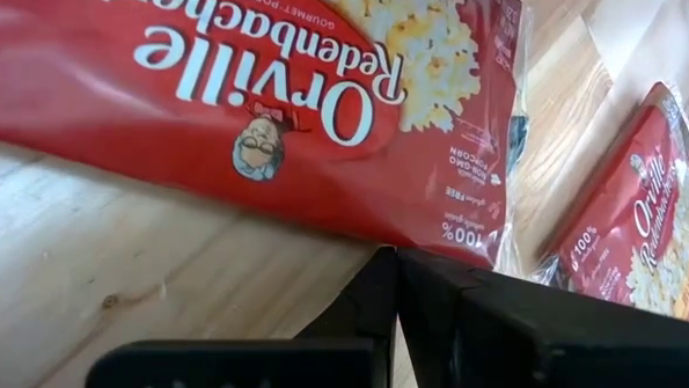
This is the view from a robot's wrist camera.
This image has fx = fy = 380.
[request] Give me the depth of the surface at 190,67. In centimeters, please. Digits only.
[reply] 7.8
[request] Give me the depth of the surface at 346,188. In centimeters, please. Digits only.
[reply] 9.0
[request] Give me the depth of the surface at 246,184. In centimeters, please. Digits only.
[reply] 8.2
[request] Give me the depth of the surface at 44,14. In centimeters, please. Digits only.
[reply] 7.1
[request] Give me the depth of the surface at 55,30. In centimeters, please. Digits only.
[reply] 7.1
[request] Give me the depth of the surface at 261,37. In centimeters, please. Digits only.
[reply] 8.5
